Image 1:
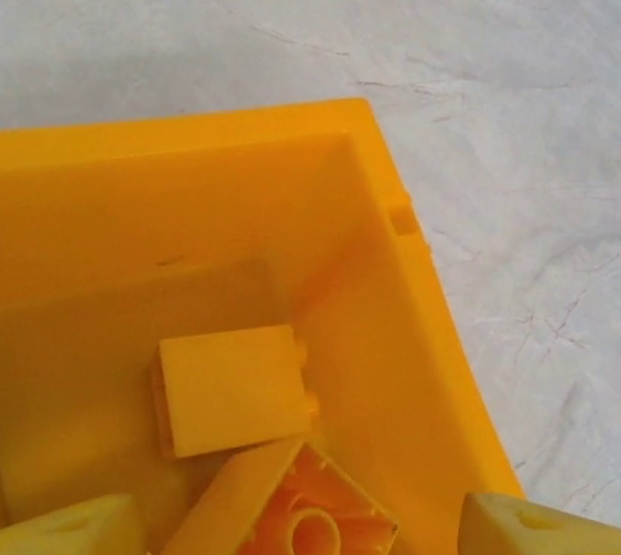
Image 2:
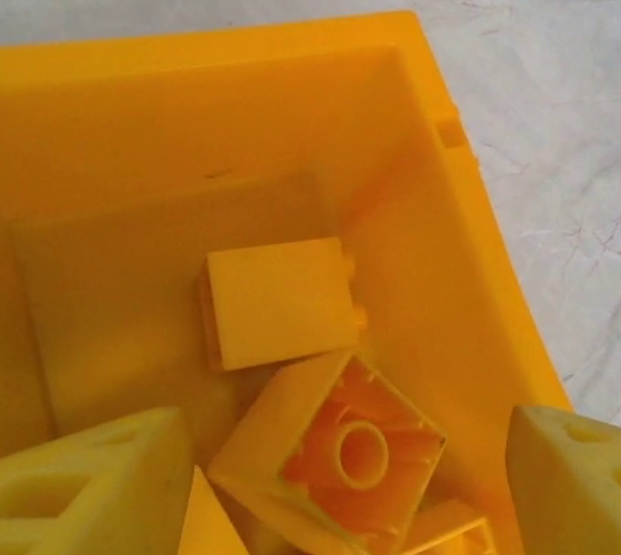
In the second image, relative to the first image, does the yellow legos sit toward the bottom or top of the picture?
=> top
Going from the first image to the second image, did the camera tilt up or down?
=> down
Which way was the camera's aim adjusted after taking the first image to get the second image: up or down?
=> down
